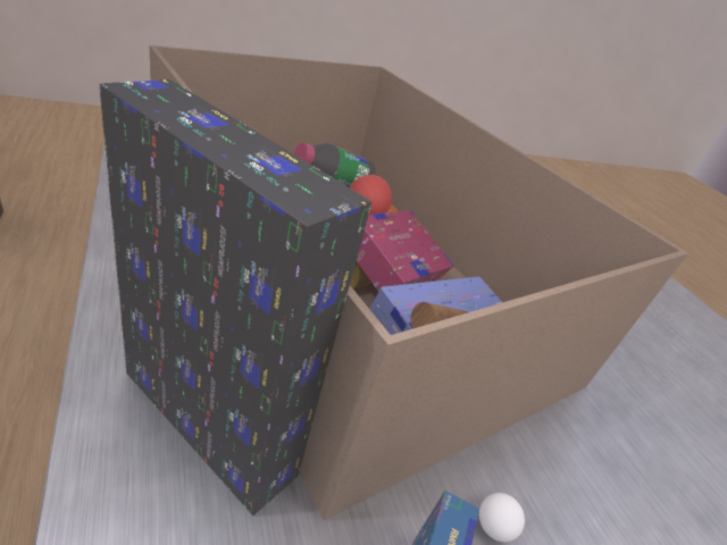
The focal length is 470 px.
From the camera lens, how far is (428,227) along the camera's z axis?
0.83 meters

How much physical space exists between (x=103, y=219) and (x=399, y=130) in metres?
0.50

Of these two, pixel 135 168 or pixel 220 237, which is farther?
pixel 135 168

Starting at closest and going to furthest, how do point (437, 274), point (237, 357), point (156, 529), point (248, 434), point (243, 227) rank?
1. point (243, 227)
2. point (237, 357)
3. point (248, 434)
4. point (156, 529)
5. point (437, 274)

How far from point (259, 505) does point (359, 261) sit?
29.5 cm

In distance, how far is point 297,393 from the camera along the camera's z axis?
334 millimetres

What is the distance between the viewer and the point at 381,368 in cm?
29.9

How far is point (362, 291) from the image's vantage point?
0.68 m

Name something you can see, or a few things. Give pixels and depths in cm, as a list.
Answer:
- box (400, 251): 59.7 cm
- ball (501, 517): 41.5 cm
- bottle (335, 161): 64.8 cm

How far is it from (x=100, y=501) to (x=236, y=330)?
0.21 metres

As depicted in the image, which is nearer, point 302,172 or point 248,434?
point 302,172

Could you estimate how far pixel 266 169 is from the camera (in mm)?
271

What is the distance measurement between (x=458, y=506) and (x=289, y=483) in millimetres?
157

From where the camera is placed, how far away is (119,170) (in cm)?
34.1

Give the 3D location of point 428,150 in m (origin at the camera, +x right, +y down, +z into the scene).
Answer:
(0.110, -0.205, 0.795)

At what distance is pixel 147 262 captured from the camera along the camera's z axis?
1.195ft

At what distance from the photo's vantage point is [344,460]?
0.36 meters

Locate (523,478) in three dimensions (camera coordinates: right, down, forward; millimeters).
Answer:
(166, 215, 494)
